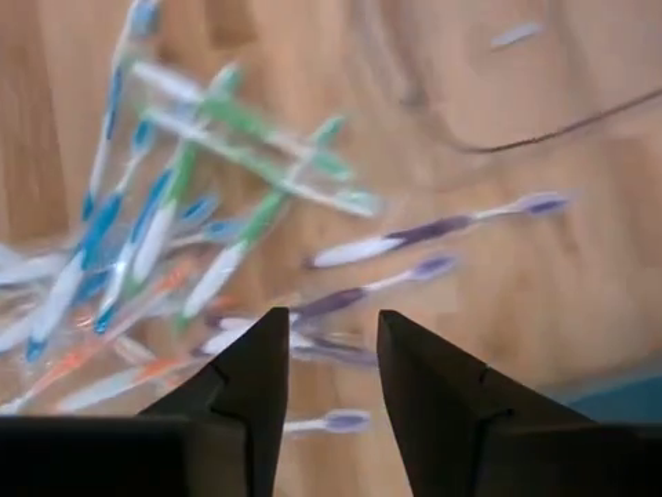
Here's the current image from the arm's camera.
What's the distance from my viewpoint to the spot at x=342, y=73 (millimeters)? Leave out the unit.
333

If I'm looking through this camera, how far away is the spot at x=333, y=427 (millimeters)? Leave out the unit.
293

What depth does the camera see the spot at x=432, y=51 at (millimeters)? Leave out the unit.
337

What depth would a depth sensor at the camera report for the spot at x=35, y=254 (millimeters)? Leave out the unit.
306

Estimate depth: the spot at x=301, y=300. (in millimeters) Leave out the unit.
306

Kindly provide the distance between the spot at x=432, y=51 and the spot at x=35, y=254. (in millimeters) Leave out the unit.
327

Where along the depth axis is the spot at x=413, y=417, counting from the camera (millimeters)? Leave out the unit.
84

